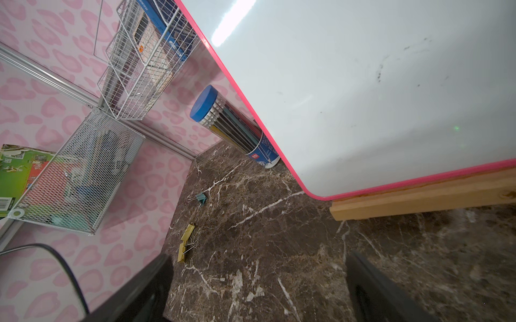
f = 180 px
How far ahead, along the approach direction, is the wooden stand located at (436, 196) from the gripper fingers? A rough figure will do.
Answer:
7 centimetres
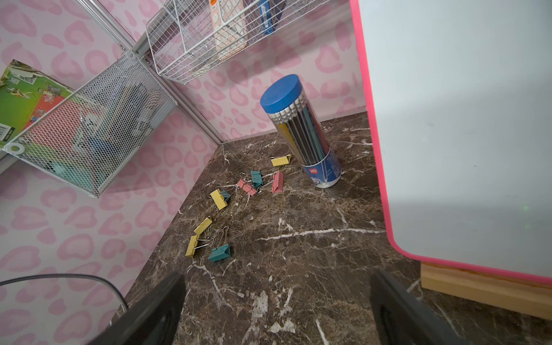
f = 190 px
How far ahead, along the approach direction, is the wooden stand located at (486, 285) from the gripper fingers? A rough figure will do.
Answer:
5 centimetres
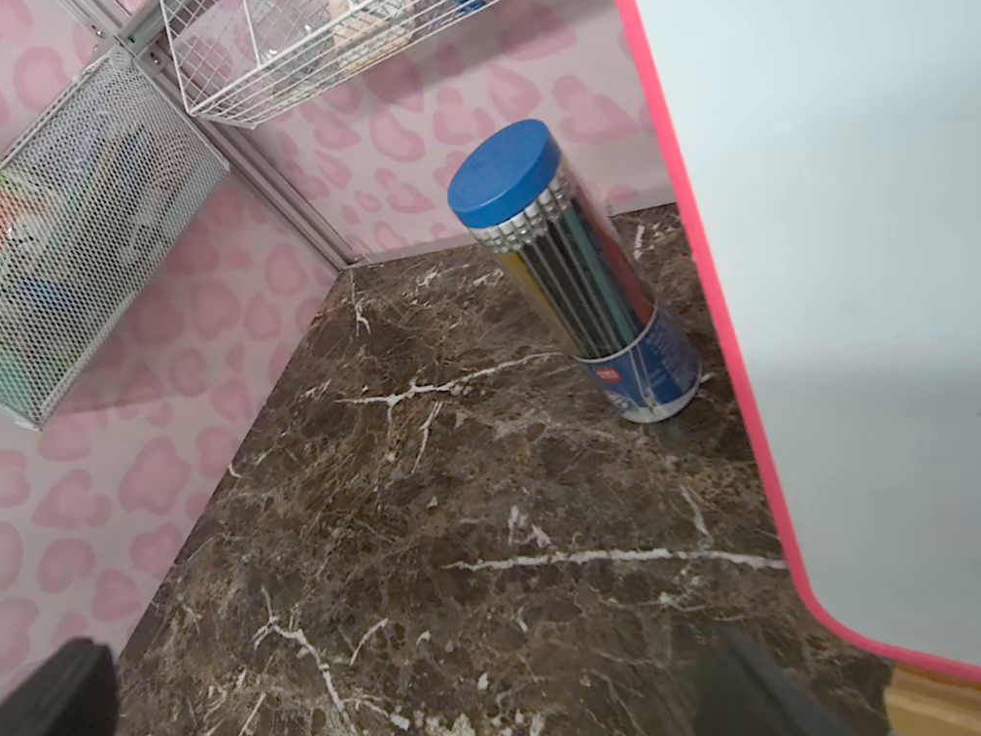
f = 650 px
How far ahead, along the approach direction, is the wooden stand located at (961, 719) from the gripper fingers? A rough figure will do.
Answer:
8 centimetres
